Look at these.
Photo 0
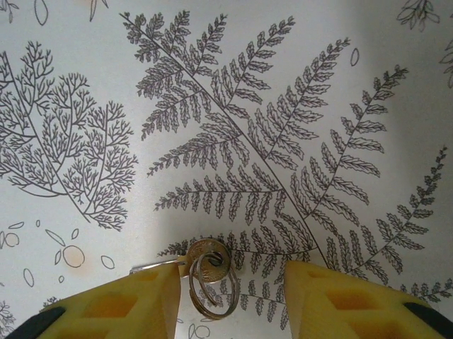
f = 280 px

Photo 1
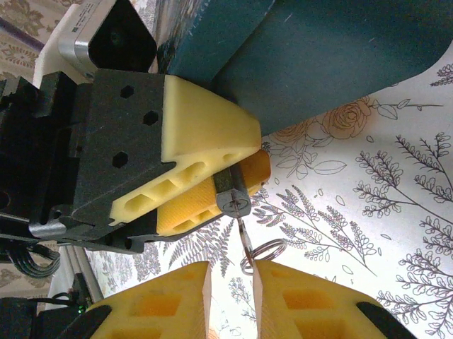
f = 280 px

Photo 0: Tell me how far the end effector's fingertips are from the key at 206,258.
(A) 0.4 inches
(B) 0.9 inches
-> (A) 0.4 inches
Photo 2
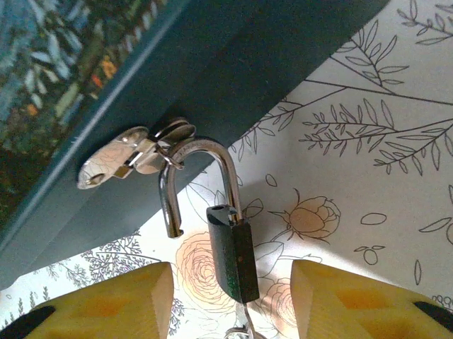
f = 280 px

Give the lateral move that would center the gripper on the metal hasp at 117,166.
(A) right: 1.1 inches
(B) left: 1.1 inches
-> (B) left: 1.1 inches
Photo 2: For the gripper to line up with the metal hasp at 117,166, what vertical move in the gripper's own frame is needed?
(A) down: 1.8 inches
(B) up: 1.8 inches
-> (B) up: 1.8 inches
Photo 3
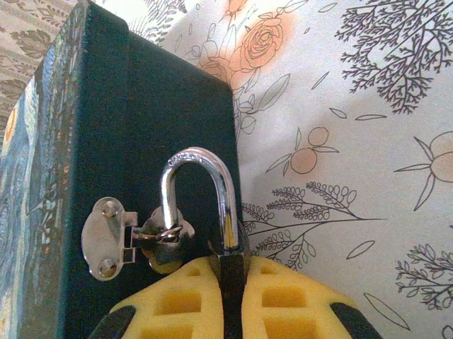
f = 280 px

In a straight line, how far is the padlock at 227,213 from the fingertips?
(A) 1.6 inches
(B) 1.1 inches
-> (B) 1.1 inches
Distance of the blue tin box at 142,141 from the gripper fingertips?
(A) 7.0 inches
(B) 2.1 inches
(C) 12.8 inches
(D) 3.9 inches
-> (B) 2.1 inches
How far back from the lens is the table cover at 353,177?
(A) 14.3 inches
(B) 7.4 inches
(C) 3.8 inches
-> (C) 3.8 inches
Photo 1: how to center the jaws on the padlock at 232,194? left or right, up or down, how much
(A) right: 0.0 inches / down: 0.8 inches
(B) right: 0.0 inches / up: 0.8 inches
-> (B) right: 0.0 inches / up: 0.8 inches
